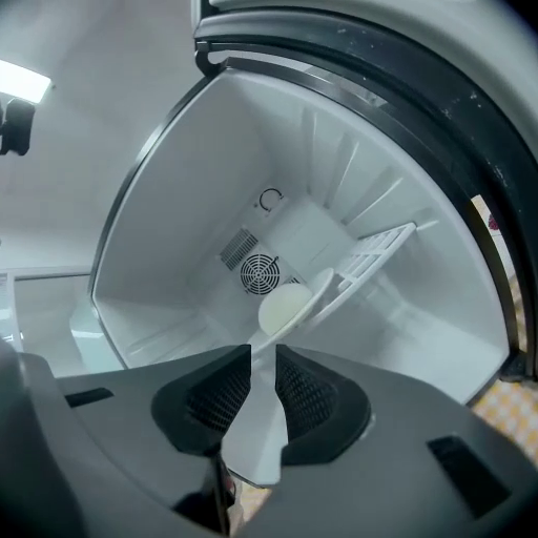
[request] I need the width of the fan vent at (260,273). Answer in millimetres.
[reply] around 77 mm
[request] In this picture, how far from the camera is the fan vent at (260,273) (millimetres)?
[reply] around 312 mm
